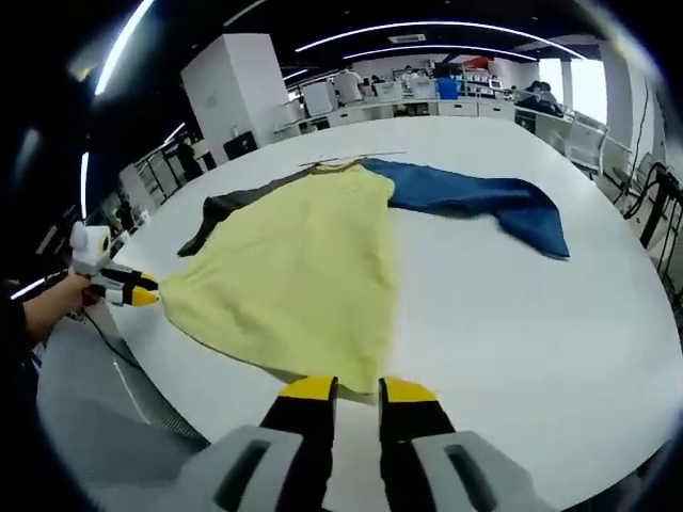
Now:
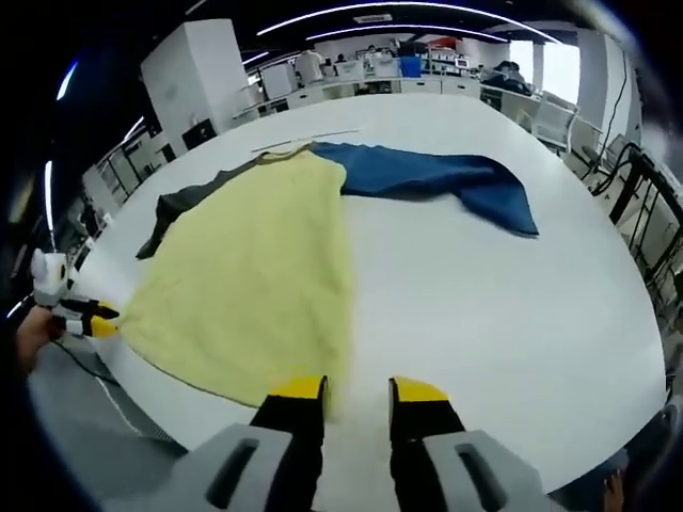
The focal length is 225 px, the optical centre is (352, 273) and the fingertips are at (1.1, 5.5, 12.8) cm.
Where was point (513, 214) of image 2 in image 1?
[546, 236]
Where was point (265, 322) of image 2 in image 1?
[313, 314]
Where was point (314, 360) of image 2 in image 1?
[357, 348]
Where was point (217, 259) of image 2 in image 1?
[269, 256]
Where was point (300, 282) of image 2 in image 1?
[347, 281]
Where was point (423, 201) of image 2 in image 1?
[462, 218]
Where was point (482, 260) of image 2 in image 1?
[518, 278]
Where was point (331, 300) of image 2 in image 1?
[376, 299]
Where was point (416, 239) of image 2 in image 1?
[458, 254]
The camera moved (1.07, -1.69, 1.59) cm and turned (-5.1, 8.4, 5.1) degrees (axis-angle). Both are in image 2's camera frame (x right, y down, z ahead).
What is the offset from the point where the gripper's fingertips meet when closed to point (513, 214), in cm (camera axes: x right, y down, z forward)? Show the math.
In image 1: (546, 236)
Lens distortion: too large to triangulate
Depth ≈ 18.7 cm
Right of the camera ≈ 16.9 cm
Down from the camera ≈ -6.2 cm
Offset = (right, down, depth) − fingertips = (16.9, -6.2, 18.7) − (1.1, 5.5, 12.8) = (15.8, -11.7, 5.9) cm
Is that point where the fingertips would close? no
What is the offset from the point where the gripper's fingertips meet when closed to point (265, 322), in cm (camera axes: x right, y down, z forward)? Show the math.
In image 1: (313, 314)
Lens distortion: too large to triangulate
Depth ≈ 16.7 cm
Right of the camera ≈ -7.0 cm
Down from the camera ≈ 3.9 cm
Offset = (right, down, depth) − fingertips = (-7.0, 3.9, 16.7) − (1.1, 5.5, 12.8) = (-8.1, -1.6, 3.9) cm
Is that point where the fingertips would close? no
